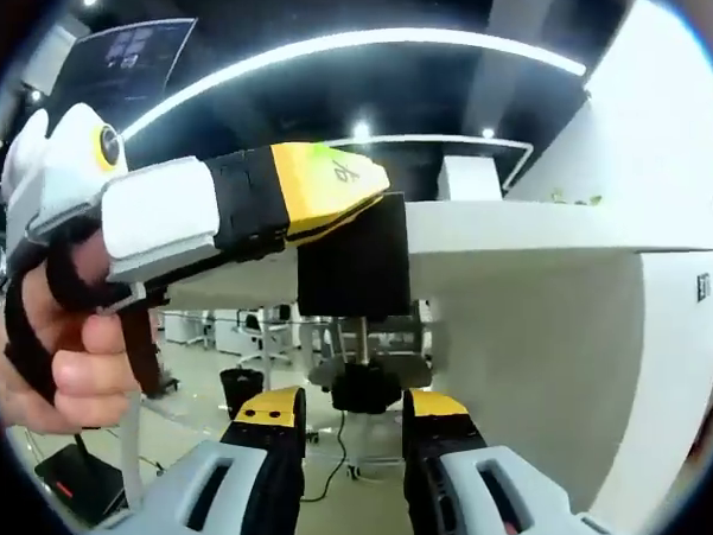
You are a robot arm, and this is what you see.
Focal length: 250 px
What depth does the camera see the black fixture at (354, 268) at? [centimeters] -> 10.6
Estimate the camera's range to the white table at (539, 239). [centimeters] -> 9.8
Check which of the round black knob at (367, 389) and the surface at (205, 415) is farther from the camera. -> surface at (205, 415)
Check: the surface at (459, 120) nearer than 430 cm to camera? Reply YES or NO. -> YES
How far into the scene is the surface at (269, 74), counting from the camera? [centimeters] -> 199.3
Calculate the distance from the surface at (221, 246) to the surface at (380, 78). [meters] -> 3.007
